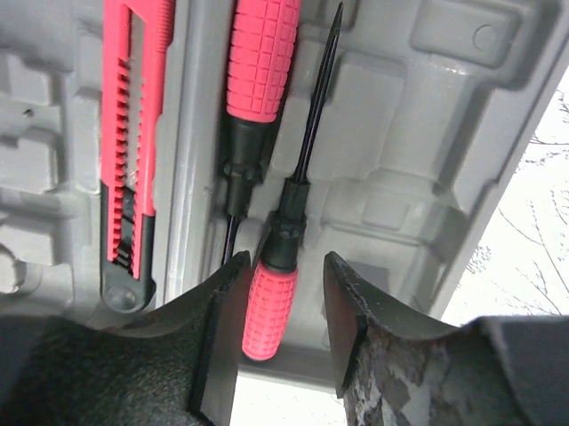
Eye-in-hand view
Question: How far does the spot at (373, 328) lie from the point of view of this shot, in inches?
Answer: Roughly 2.7 inches from the viewpoint.

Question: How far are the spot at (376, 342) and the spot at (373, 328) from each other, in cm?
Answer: Roughly 0.7 centimetres.

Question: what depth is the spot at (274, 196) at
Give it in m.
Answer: Estimated at 0.157 metres.

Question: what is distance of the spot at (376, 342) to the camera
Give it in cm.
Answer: About 6.3 centimetres from the camera.

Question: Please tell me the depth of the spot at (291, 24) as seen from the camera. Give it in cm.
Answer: Somewhere near 12.0 centimetres.

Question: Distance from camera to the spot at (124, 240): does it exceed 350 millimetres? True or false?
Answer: false

